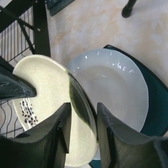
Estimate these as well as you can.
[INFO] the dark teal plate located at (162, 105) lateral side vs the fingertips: right
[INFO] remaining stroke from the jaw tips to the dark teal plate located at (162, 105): 0.038 metres
